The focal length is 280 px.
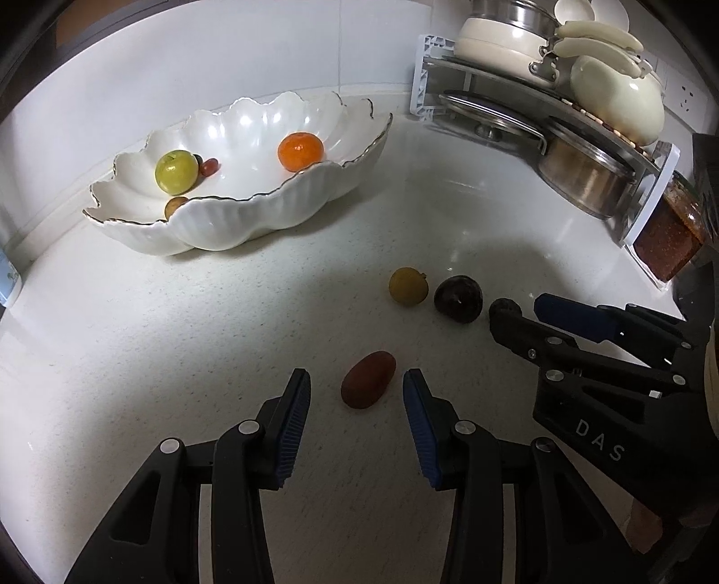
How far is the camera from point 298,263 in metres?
0.18

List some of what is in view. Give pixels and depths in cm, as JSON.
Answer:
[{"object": "green fruit", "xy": [176, 172], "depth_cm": 20.4}, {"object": "metal rack", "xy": [530, 99], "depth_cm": 35.5}, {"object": "red-brown oval fruit", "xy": [369, 380], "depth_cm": 12.4}, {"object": "white scalloped bowl", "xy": [252, 216], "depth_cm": 13.9}]

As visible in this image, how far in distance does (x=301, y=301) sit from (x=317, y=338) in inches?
1.09

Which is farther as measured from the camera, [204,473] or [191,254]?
[191,254]

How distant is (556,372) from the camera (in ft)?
0.24

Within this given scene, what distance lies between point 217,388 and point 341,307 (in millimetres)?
84

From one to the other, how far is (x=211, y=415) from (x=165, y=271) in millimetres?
125

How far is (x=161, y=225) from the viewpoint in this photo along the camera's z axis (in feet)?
0.39

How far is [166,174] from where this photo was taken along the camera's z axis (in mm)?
199

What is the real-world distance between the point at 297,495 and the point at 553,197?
0.41 metres

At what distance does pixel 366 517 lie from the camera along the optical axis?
95mm

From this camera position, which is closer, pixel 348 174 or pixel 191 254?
pixel 348 174

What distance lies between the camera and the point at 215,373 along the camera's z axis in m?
0.13

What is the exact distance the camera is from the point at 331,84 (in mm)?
337

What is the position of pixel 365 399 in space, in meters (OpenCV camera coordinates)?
(0.004, 0.043, 0.122)

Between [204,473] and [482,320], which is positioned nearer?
[204,473]

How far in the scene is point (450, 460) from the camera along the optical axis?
67 mm

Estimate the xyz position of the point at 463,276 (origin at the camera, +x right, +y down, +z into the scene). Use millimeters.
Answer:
(62, -16, 151)
